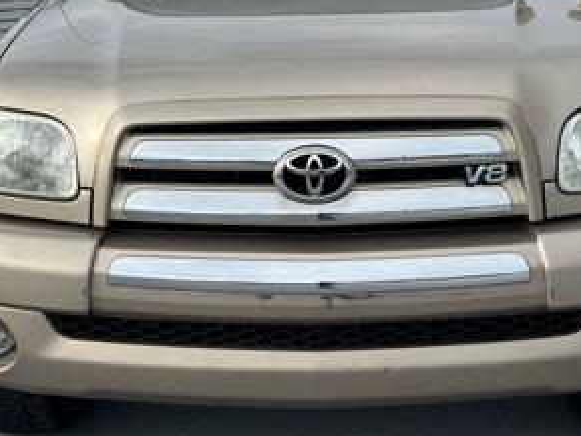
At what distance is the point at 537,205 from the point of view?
267 cm

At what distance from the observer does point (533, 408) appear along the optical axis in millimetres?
3573

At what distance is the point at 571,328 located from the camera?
271 cm

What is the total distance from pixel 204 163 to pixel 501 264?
0.67 meters

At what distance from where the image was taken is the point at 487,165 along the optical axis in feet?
8.75

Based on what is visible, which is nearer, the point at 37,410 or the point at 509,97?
the point at 509,97

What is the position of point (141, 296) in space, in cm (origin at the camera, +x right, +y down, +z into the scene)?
(-32, 17, 265)

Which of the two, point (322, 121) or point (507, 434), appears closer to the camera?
point (322, 121)

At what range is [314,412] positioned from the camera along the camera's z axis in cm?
358

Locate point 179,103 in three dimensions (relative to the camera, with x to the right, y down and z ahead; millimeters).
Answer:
(-242, -251, 2668)

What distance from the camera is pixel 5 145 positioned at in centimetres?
284

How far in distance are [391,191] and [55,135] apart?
776mm

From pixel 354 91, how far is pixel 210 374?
69 cm

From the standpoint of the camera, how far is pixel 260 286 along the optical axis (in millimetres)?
2601

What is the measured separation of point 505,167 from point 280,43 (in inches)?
24.3

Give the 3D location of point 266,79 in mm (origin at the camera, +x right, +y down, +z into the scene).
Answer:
(-54, -308, 2705)

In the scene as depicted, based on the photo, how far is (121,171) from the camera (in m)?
2.71

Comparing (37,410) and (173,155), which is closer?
(173,155)

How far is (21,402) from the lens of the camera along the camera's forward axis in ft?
10.8

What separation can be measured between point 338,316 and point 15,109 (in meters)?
0.90

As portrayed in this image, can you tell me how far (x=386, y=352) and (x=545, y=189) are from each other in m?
0.50
